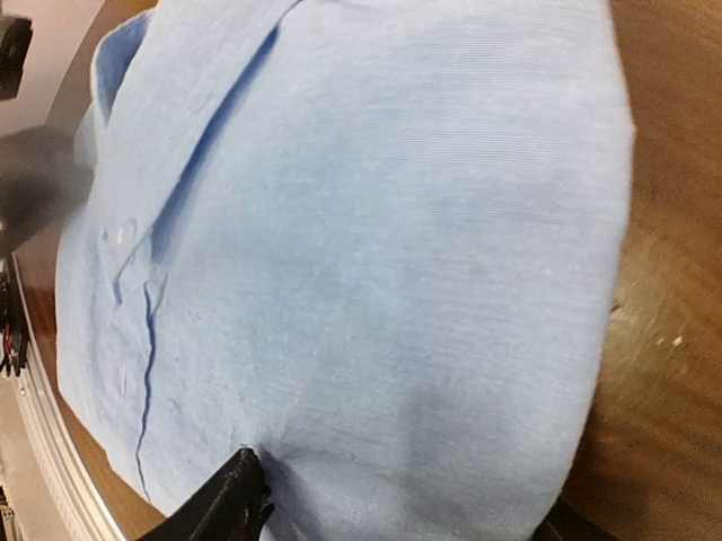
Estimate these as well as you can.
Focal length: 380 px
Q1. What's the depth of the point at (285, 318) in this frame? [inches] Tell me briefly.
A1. Approximately 3.9 inches.

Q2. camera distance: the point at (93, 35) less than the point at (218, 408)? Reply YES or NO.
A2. NO

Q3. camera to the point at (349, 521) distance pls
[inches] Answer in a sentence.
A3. The camera is 3.1 inches from the point at (349, 521).

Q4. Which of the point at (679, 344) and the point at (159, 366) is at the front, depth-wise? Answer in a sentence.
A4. It's the point at (679, 344).

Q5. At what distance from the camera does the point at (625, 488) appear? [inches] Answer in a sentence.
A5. Its depth is about 2.9 inches.

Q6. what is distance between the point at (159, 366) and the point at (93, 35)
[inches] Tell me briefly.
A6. Close to 19.5 inches.

